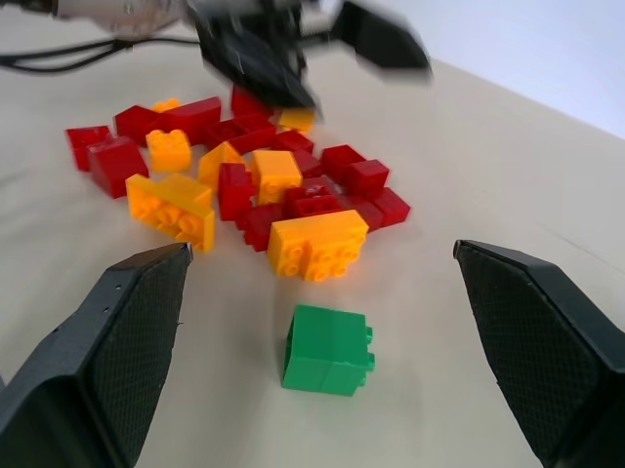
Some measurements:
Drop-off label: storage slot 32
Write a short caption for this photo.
Toy bricks on a pale tabletop
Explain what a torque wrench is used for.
A torque wrench is used to tighten bolts or nuts to a specific torque.
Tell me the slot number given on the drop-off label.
The drop-off label gives slot number 32.
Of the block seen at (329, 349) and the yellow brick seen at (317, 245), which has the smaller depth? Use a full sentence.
For the block seen at (329, 349) versus the yellow brick seen at (317, 245), closer to the camera is the block.
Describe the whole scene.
A pile of red and yellow-orange toy bricks lies on a pale surface, with a single green brick set apart from it. Two dark gripper fingers reach in from the lower left and right. Behind the pile, a blurry black and grey device with cables hangs over the table.
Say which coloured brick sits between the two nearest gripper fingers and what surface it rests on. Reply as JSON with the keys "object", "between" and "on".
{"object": "green brick", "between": "two dark gripper fingers", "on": "pale tabletop"}
